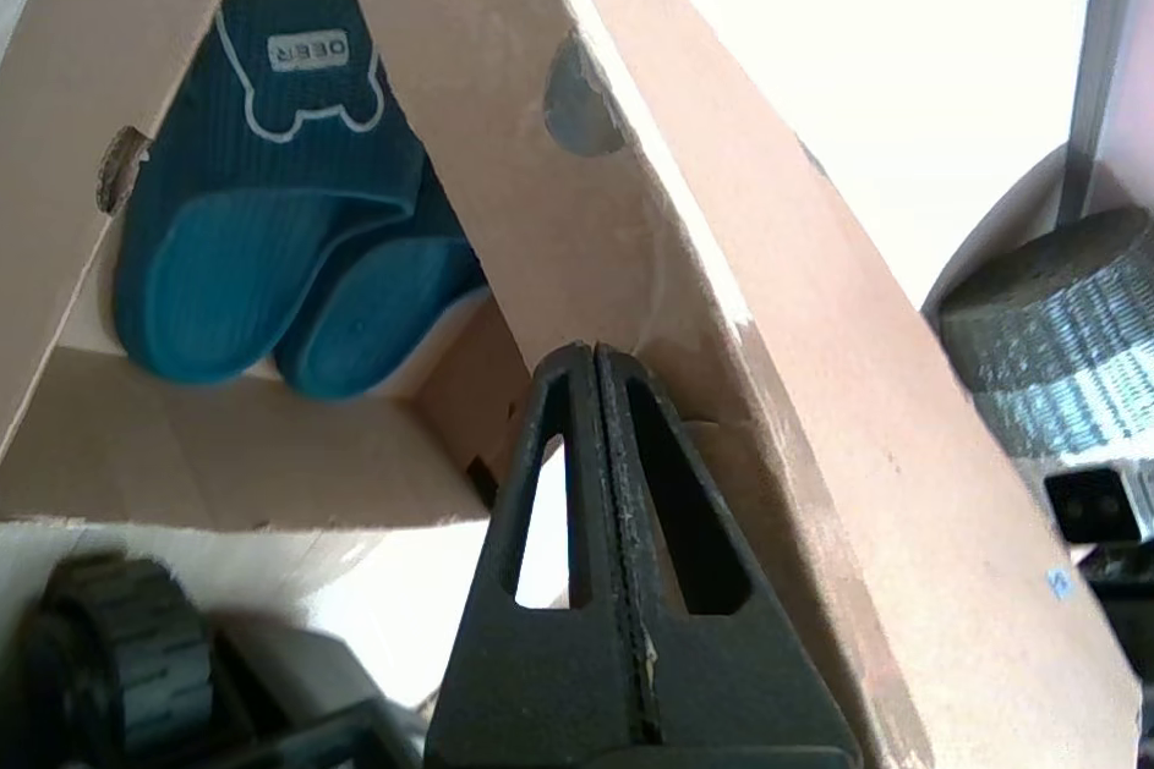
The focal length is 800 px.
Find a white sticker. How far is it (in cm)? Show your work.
Position in the image: (312, 50)
Endpoints: (268, 55), (348, 46)
Size in pixels = √((348 - 268)² + (55 - 46)²) = 81 px
Actual size ≈ 3.3 cm
Depth = focal length × actual size / size in pixels = 800 × 3.3 / 81 = 32.6 cm
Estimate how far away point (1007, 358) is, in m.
1.085
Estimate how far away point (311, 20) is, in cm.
31.7
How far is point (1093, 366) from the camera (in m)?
1.028
